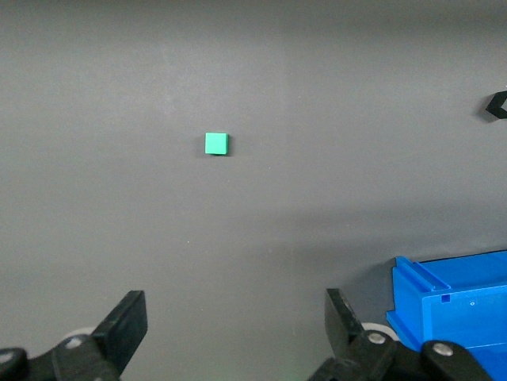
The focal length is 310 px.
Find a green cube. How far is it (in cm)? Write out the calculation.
Position in the image: (215, 143)
Opposite edges: (204, 143), (228, 144)
Apparent size = sqrt((228 - 204)^2 + (144 - 143)^2) = 24 px
Physical size: about 4.1 cm
Depth = focal length * physical size / apparent size = 310 * 4.1 / 24 = 53.0 cm
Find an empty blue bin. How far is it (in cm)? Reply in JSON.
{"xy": [451, 310], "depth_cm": 62.1}
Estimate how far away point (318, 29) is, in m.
0.527
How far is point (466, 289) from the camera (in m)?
0.464
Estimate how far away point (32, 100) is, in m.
0.546
